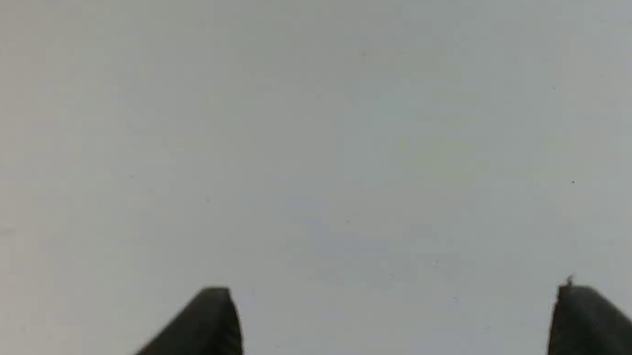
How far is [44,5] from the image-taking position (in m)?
0.440

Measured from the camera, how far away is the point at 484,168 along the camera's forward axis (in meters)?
0.328

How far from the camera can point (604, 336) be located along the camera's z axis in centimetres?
9.6

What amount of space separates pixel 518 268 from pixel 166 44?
8.32 inches

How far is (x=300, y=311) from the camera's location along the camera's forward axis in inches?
11.18

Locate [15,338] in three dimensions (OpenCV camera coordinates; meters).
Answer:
(-0.099, 0.053, 0.286)

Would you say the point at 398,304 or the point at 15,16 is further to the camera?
the point at 15,16

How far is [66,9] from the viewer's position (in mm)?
437

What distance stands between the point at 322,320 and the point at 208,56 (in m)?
0.167

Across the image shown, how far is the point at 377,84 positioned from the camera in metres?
0.372

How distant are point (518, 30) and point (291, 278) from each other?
18.2 centimetres

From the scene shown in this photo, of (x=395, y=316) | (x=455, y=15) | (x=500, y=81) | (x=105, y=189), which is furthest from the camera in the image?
(x=455, y=15)

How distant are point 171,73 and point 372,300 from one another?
164mm

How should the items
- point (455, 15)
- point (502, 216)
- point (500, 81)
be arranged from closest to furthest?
point (502, 216)
point (500, 81)
point (455, 15)

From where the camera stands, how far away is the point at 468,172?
327mm

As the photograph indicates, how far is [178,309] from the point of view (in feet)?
0.947

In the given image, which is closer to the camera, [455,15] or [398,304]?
[398,304]

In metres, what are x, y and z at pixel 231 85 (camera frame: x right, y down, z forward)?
(-0.039, -0.043, 0.380)

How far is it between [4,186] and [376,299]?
0.527 feet

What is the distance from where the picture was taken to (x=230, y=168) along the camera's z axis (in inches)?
13.37

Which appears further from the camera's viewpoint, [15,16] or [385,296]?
[15,16]

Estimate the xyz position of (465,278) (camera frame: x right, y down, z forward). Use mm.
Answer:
(53, 36, 288)
